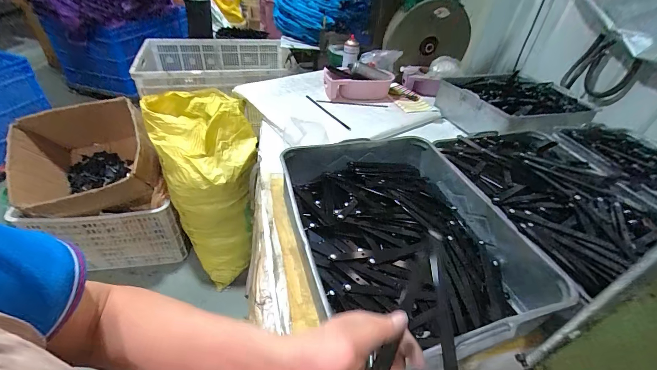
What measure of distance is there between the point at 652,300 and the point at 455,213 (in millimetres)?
637

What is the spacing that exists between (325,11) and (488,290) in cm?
136.9

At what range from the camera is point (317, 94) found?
1336mm

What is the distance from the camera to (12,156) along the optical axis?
4.047 feet

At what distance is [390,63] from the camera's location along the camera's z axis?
58.97 inches

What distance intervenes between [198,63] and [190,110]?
1272mm

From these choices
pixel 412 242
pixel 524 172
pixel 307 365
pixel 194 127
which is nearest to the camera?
pixel 307 365

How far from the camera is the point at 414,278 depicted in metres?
0.582

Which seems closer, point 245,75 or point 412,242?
point 412,242

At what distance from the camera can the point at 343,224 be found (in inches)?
25.73

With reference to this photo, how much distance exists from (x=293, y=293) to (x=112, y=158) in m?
1.289

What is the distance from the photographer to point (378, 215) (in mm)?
672

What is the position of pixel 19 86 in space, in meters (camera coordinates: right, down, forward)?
(-1.891, -0.601, 1.865)

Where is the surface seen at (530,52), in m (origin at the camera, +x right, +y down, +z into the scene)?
(1.163, -0.761, 1.754)

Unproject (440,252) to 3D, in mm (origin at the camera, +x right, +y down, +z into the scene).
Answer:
(231, 140, 628)

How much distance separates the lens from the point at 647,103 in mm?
1124

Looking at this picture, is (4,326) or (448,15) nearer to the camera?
(4,326)

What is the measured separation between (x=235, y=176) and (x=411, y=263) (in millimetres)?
818

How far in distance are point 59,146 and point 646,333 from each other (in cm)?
190.2

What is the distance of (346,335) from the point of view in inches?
11.04

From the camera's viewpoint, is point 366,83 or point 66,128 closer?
point 366,83

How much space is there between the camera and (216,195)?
1.200 meters

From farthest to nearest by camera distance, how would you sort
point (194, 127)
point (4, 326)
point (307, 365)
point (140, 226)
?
point (140, 226)
point (194, 127)
point (307, 365)
point (4, 326)
